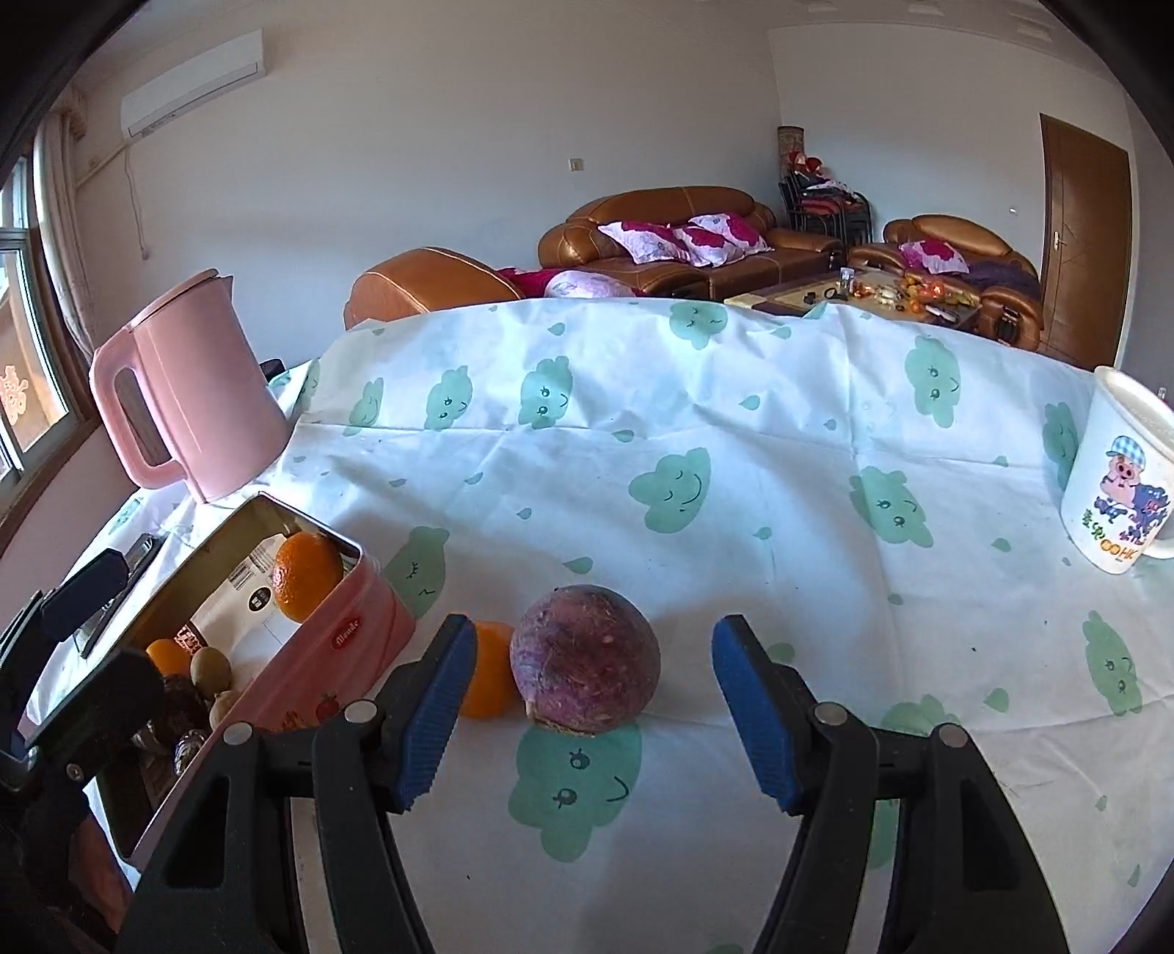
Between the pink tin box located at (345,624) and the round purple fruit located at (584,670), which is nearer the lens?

I'd say the round purple fruit.

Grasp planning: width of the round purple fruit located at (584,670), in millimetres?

Looks like 47 mm.

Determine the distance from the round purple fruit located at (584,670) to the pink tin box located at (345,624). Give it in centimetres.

10.3 cm

